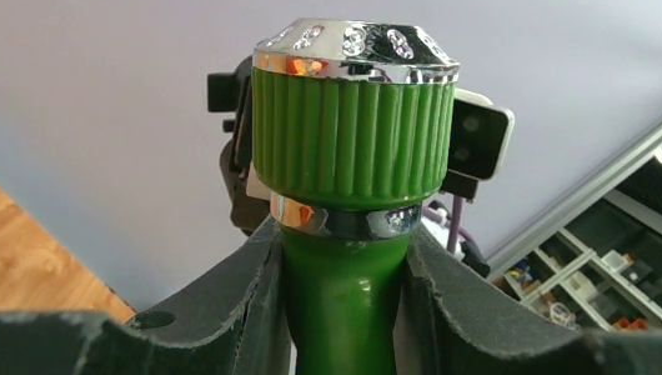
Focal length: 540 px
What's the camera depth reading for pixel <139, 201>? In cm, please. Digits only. 82
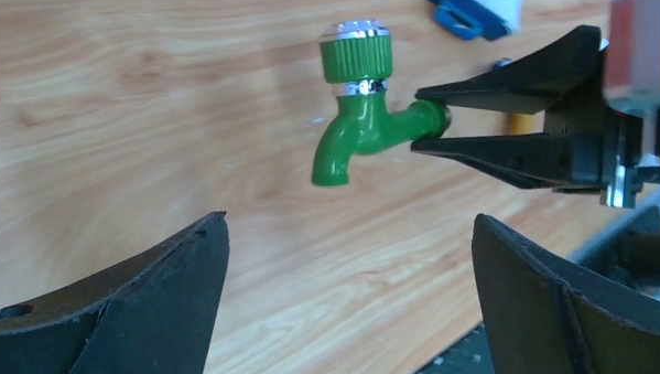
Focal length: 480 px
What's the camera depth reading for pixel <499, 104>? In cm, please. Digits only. 27
